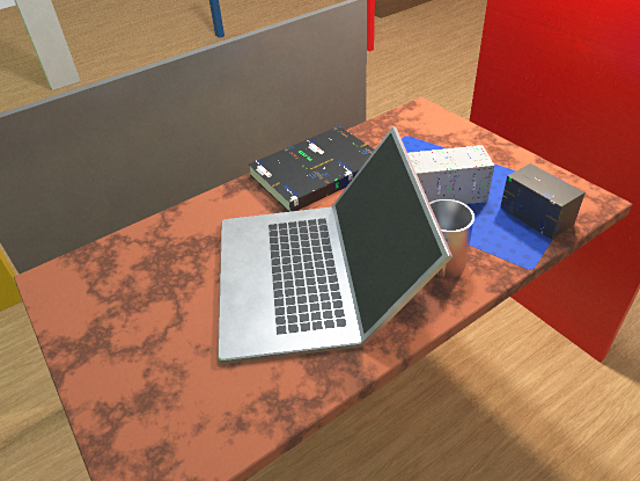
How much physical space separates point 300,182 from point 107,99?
1.517ft

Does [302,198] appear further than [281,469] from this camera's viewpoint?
No

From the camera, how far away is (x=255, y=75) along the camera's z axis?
4.397 ft

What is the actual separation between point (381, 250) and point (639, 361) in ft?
3.816

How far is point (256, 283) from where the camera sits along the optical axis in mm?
928

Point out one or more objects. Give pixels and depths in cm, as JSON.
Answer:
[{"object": "box", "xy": [542, 201], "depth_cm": 96.6}, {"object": "book", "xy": [311, 168], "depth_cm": 113.8}, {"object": "laptop", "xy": [329, 264], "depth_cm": 95.1}]

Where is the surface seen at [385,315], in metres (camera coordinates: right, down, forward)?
(0.096, 0.110, 0.797)

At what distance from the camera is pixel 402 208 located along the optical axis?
851mm

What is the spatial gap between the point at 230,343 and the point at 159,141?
2.107 feet

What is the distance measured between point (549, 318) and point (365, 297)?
1.065 metres

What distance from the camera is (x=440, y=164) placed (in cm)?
102.6

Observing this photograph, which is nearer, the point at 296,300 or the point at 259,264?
the point at 296,300

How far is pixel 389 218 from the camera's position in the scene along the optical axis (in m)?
0.874

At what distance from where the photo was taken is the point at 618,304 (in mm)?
1463

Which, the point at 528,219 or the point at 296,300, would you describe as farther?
the point at 528,219

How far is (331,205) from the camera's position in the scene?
109.1cm

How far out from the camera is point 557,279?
160.3cm

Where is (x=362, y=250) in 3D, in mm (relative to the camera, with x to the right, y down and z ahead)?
(71, 17, 912)
